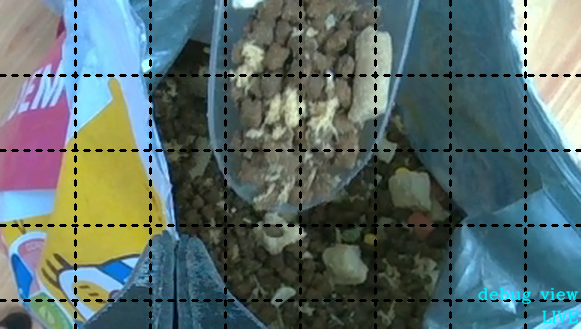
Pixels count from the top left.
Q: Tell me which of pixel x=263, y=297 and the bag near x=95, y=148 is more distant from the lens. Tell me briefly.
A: Pixel x=263, y=297 lies farther out.
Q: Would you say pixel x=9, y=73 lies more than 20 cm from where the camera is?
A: Yep.
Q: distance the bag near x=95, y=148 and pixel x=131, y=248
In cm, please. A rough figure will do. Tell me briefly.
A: It's about 3 cm.
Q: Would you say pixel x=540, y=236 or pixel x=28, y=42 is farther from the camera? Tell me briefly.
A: Pixel x=28, y=42, I'd say.
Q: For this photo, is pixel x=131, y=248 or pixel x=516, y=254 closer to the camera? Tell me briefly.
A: pixel x=131, y=248
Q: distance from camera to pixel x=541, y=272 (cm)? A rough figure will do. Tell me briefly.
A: 23 cm from the camera.
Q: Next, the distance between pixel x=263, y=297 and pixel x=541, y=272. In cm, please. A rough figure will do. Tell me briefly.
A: Looks like 13 cm.
